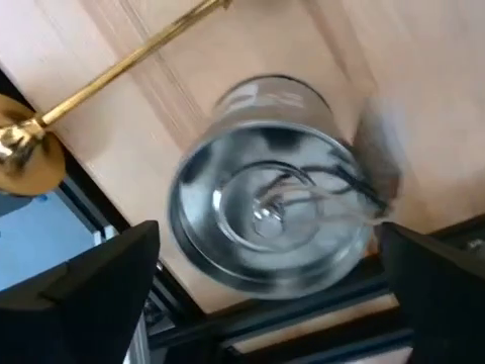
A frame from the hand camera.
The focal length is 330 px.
Q: How much does the wrist need to advance for the fingertips to be even with the holder at (72,101) in centimeters?
A: 7.8 cm.
Q: Can you confirm the jaws are lined up with the holder at (72,101) to within 4.2 cm? (yes/no)
A: No.
